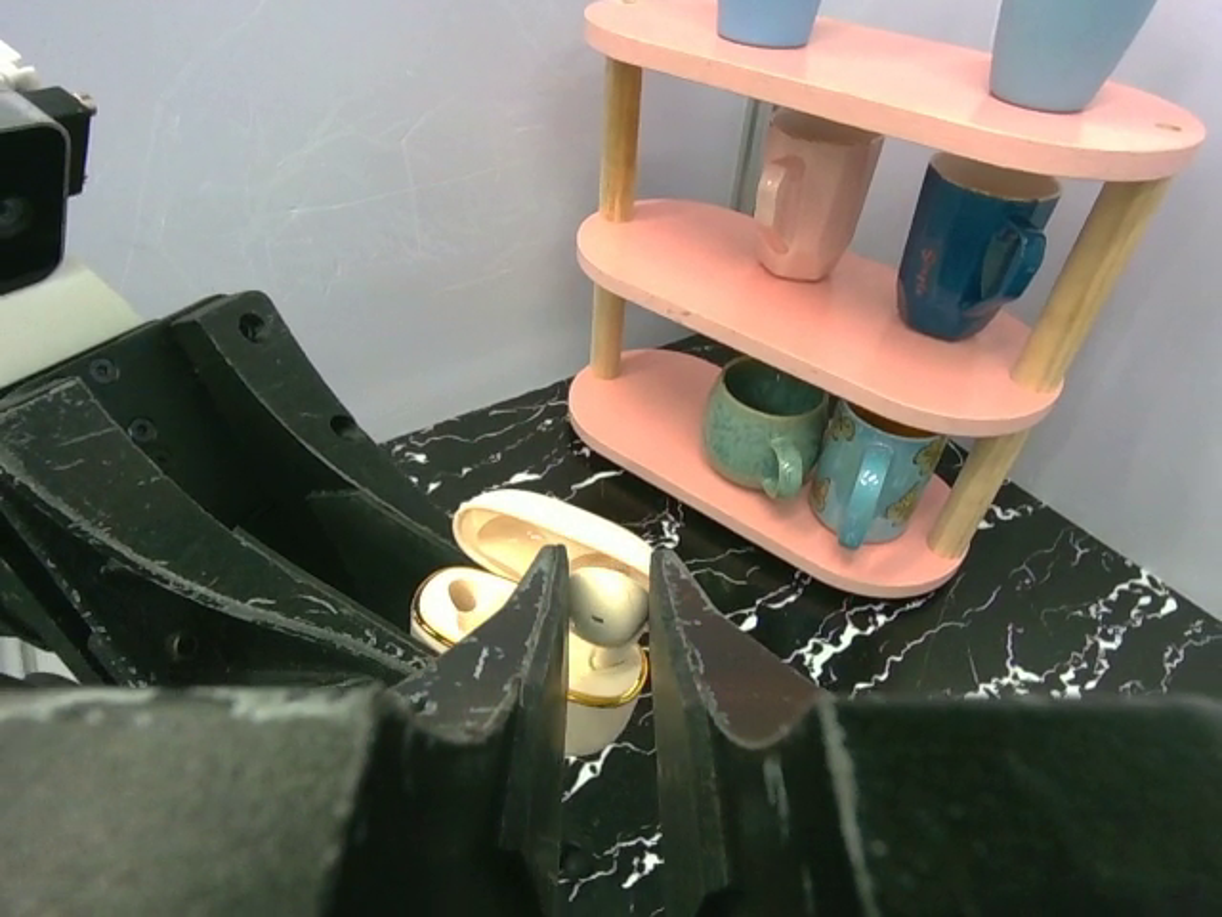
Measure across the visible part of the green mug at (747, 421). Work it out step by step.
True size ≈ 9.6 cm
Endpoints: (708, 406), (817, 450)
Size in the image = √((817 - 708)² + (450 - 406)²) = 118 px
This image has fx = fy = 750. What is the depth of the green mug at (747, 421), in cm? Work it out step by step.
Distance from the camera = focal length · true size / size in the image = 750 · 9.6 / 118 = 61.0 cm
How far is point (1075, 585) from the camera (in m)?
0.630
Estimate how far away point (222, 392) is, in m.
0.180
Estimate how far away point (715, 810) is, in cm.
5.1
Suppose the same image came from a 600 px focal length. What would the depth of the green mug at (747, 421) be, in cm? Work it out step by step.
Distance from the camera = focal length · true size / size in the image = 600 · 9.6 / 118 = 48.8 cm
